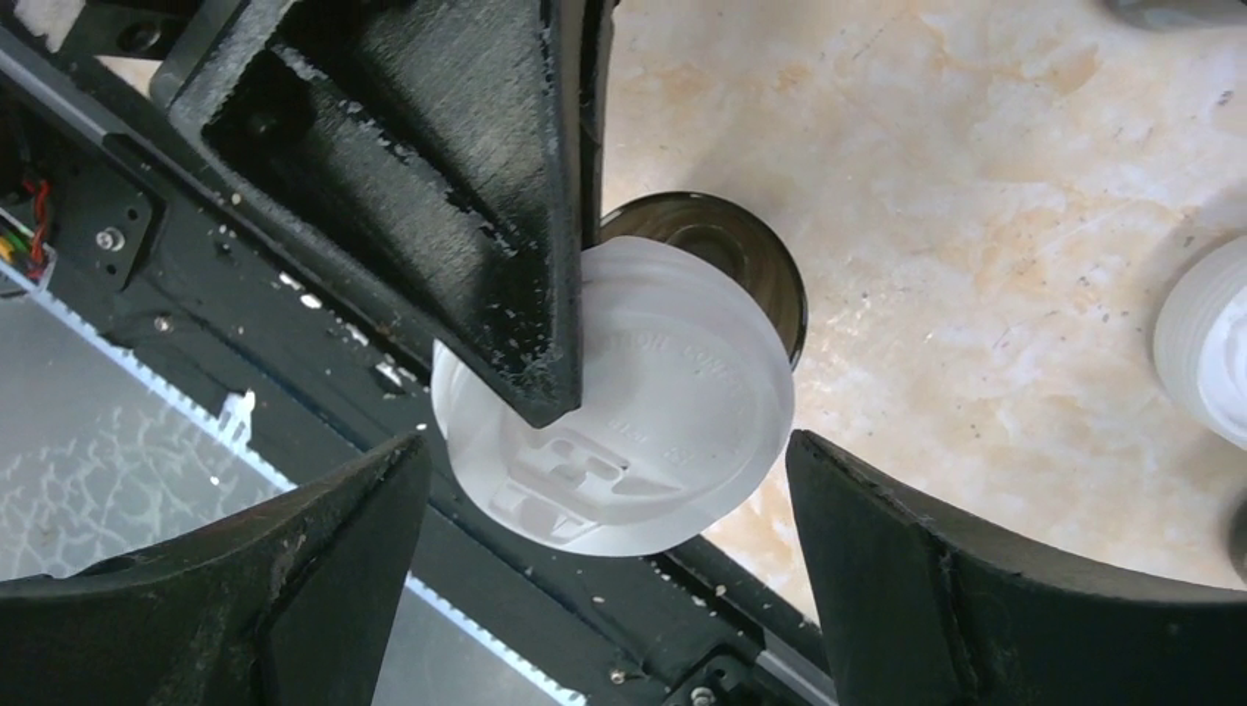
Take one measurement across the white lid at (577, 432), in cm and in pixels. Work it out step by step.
Actual span ≈ 8.2 cm
Edge pixels: (473, 498), (763, 316)
Apparent span = √((763 − 473)² + (498 − 316)²) = 342 px
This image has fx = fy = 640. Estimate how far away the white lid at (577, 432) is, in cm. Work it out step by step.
Distance from the camera = focal length × actual span ÷ apparent span = 640 × 8.2 ÷ 342 = 15.3 cm
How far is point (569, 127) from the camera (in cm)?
10.3
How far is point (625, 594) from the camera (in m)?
0.38
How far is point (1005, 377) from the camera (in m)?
0.30
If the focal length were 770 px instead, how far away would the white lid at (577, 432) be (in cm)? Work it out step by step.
Distance from the camera = focal length × actual span ÷ apparent span = 770 × 8.2 ÷ 342 = 18.5 cm
